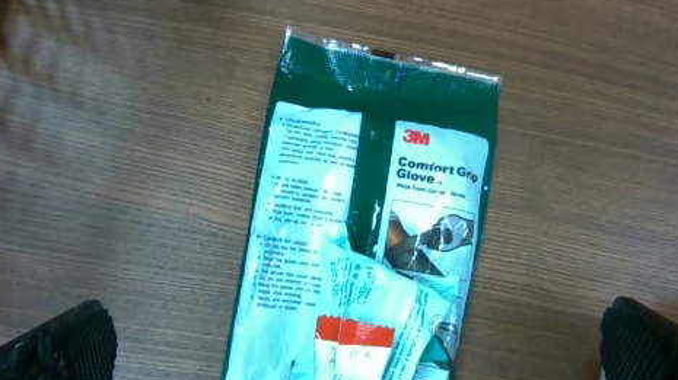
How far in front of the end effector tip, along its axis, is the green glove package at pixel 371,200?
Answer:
around 159 mm
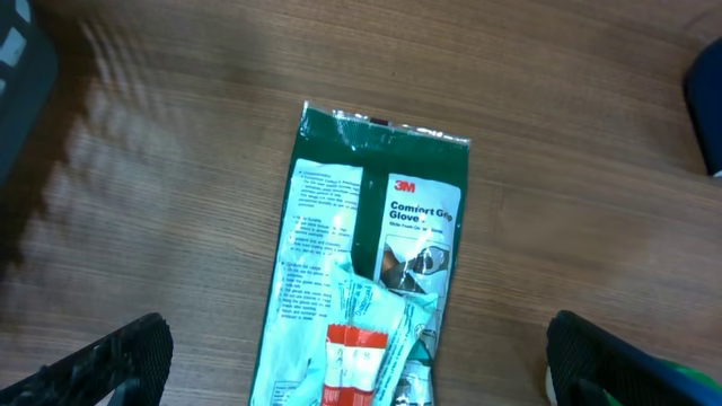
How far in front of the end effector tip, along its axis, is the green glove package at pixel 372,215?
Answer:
around 167 mm
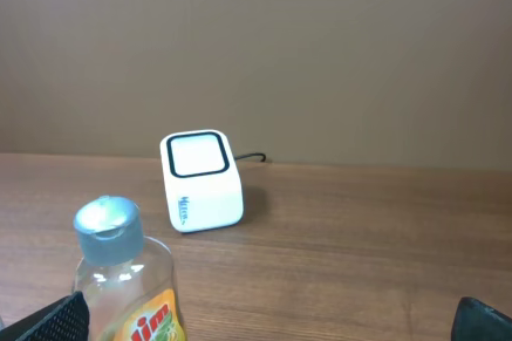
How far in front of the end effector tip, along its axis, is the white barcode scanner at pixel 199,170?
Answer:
around 353 mm
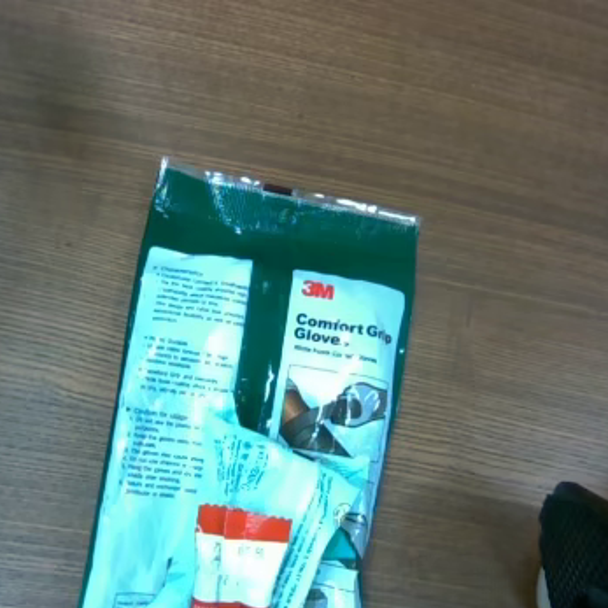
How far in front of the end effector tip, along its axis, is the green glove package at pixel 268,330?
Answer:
around 169 mm
